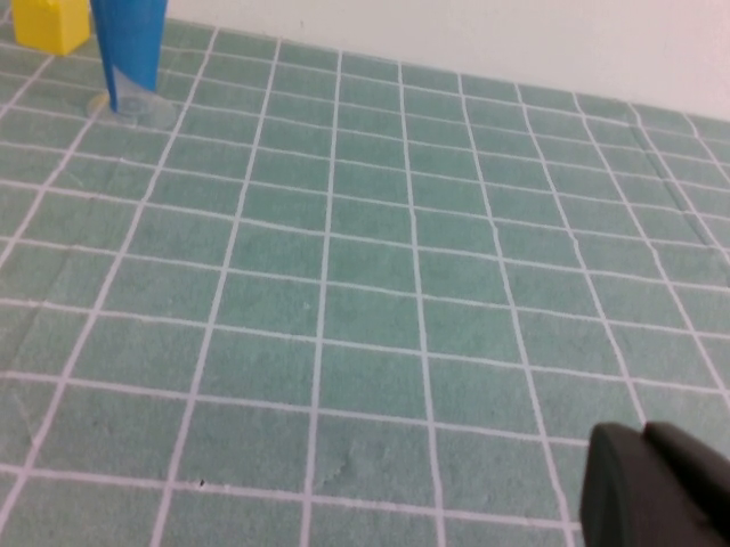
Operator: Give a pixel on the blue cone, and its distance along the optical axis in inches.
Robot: x=129, y=51, 15.9 inches
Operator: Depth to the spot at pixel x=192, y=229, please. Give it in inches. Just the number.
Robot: 14.3
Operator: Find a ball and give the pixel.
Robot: not in frame
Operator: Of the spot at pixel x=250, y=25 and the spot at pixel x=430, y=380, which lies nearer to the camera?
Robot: spot at pixel x=430, y=380
